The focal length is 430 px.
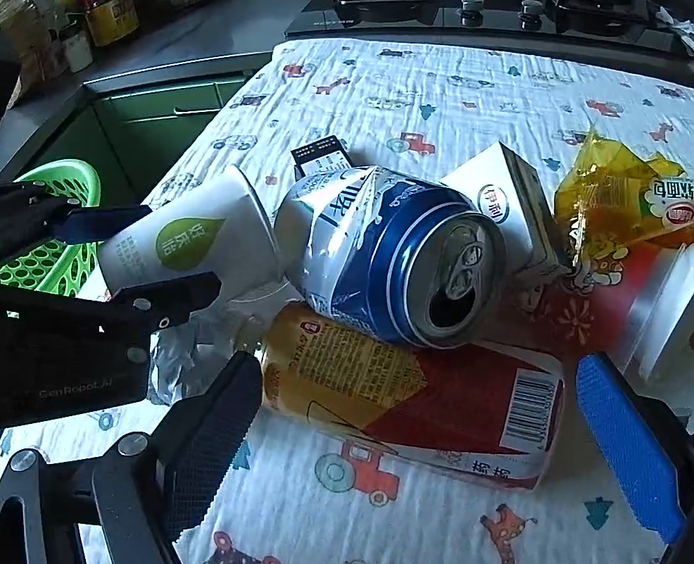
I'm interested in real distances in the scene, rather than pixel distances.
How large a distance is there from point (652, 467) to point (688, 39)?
0.881 metres

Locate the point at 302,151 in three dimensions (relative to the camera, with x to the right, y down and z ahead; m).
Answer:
(-0.041, -0.112, 0.364)

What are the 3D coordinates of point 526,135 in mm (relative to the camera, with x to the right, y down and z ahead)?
(170, -140, 373)

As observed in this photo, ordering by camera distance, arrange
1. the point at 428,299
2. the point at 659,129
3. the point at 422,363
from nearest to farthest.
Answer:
the point at 428,299
the point at 422,363
the point at 659,129

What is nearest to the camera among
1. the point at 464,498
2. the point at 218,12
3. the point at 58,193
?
the point at 464,498

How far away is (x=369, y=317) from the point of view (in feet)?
0.549

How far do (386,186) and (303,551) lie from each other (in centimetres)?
18.8

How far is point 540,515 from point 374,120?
374mm

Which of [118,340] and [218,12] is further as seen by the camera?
[218,12]

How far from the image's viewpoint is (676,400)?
20.2 centimetres

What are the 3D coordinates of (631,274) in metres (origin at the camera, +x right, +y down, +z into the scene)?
(0.135, -0.001, 0.176)

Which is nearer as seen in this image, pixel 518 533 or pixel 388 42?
pixel 518 533

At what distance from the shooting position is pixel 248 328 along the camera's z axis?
0.230 meters

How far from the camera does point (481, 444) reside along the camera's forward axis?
16.1 centimetres

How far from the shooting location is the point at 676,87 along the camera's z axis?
0.413m

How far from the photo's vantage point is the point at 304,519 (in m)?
0.208

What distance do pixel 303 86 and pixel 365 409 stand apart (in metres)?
0.423

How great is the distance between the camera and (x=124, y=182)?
2.919 ft

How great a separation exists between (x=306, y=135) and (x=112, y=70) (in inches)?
23.21

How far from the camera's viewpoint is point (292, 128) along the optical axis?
1.397 ft

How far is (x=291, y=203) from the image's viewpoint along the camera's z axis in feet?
0.704

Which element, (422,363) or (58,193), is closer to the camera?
(422,363)

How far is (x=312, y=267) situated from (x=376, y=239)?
0.177 ft
